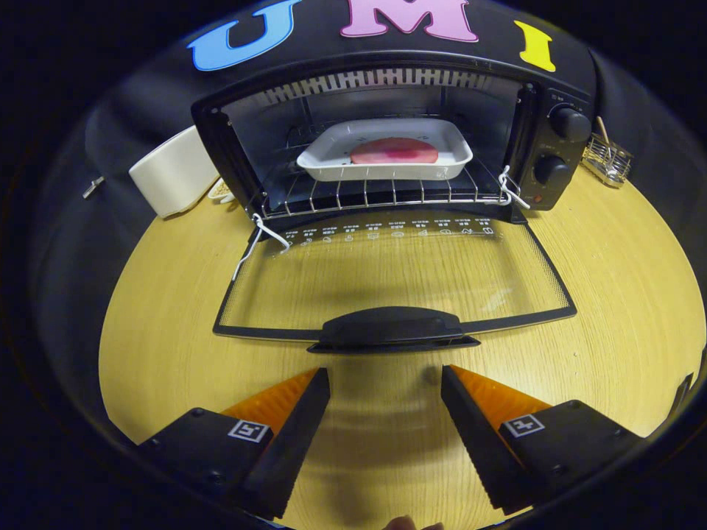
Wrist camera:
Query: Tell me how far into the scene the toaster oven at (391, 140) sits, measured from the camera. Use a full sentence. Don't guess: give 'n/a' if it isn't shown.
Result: From the viewpoint of this photo, the toaster oven at (391, 140) is 8.5 inches away.
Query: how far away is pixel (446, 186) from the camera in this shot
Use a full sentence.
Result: Relative to the camera, pixel (446, 186) sits at a depth of 8.1 inches.
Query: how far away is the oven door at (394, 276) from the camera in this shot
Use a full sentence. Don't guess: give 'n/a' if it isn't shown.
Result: Looking through the camera, the oven door at (394, 276) is about 8.1 inches away.
